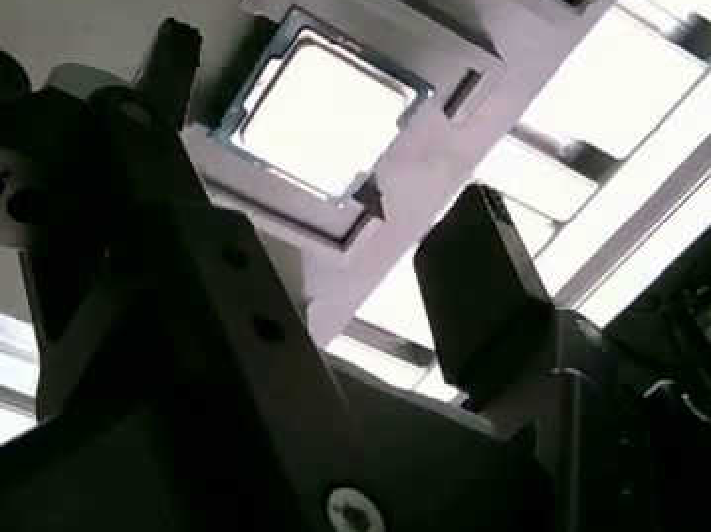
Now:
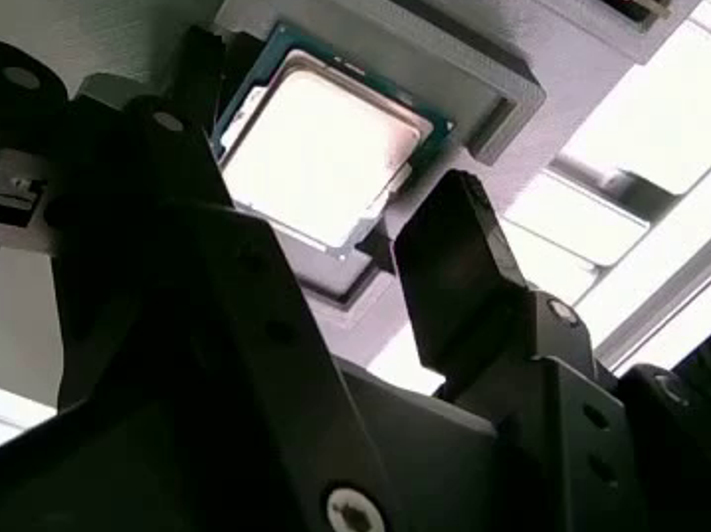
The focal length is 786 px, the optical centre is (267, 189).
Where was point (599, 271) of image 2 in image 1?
[556, 226]
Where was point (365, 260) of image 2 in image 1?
[360, 207]
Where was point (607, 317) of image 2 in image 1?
[563, 267]
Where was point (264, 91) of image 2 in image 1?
[279, 64]
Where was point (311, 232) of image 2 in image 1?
[315, 183]
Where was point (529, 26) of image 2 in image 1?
[493, 11]
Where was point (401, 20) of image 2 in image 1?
[389, 6]
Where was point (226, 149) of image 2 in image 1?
[247, 111]
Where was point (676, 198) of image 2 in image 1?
[619, 162]
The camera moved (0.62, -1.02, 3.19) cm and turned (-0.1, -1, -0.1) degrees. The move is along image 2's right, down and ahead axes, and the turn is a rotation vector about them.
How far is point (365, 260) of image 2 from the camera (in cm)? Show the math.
Match in image 1: (360, 207)
Lens distortion: small
Corrected for the turn = (360, 207) rotated by (0.1, 1, 0.1) degrees = (374, 206)
Disparity in y = 206 - 260 = -54 px
Pixels from centre = 206 - 189 = 17 px
Depth = (focal length × move down - pixels from centre × move ahead) / disparity = (786 × (-1.02) - 17 × 3.19) / (-54) = (-801.72 - 54.23) / (-54) = -855.95 / (-54) = 15.9 cm
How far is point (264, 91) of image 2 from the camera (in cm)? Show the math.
Match in image 1: (279, 64)
Lens distortion: small
Corrected for the turn = (279, 64) rotated by (0.1, 1, 0.1) degrees = (293, 63)
Disparity in x = 293 - 264 = 29 px
Pixels from centre = 293 - 267 = 26 px
Depth = (focal length × move right - pixels from centre × move ahead) / disparity = (786 × 0.62 - 26 × 3.19) / 29 = (487.32 - 82.94) / 29 = 404.38 / 29 = 13.9 cm
